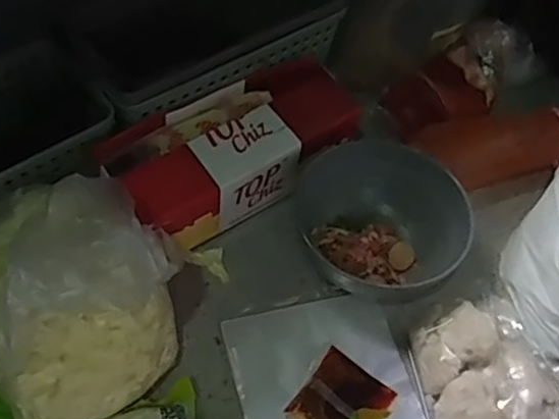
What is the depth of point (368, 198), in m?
0.574
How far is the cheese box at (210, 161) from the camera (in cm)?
62.8
